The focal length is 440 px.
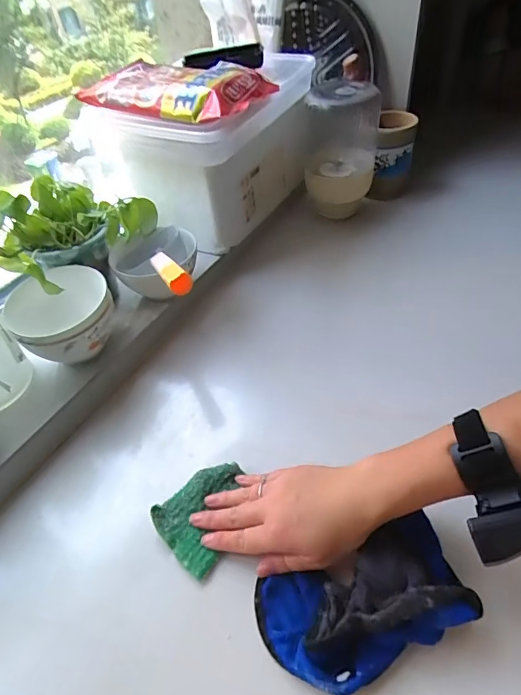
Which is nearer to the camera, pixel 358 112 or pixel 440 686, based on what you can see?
pixel 440 686

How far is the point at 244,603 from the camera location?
14.45 inches

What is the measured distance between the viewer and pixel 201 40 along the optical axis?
843 mm

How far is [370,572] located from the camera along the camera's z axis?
0.33m

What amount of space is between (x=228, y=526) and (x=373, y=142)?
2.043ft

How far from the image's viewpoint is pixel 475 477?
31.1cm

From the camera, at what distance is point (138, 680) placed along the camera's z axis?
0.35 meters

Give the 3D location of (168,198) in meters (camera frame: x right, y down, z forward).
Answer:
(-0.128, -0.208, 0.616)

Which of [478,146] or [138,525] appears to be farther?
[478,146]

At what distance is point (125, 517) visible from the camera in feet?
1.43

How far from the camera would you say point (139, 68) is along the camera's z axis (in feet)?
1.89

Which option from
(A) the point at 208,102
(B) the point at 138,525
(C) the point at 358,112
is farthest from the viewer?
(C) the point at 358,112

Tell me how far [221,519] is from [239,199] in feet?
1.46

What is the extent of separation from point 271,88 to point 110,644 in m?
0.58

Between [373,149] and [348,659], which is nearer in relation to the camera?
[348,659]

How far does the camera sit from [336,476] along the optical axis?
0.37m

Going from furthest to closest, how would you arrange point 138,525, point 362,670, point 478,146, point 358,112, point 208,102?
point 478,146 → point 358,112 → point 208,102 → point 138,525 → point 362,670

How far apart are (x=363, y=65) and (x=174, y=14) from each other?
39.9cm

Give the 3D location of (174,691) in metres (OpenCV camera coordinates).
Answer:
(-0.066, 0.265, 0.341)

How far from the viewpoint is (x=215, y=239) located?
634 mm

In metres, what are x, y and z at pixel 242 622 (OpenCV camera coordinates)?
(-0.015, 0.224, 0.361)

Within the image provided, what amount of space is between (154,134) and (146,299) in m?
0.20

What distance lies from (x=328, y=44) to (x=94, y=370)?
0.65 metres
